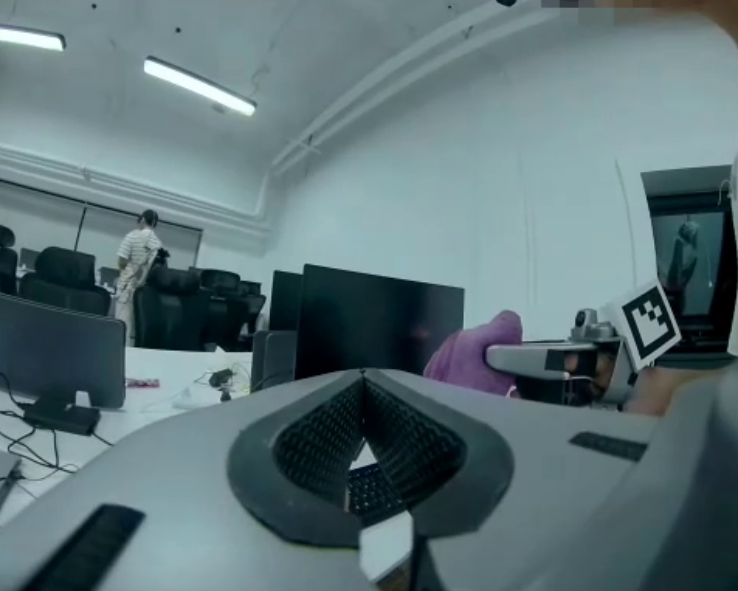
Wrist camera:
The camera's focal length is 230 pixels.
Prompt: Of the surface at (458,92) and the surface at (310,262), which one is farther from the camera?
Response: surface at (310,262)

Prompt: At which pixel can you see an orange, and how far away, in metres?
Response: Not visible.

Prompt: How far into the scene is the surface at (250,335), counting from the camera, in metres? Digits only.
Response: 2.09

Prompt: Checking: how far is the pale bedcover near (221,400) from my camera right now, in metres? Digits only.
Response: Not in the image.

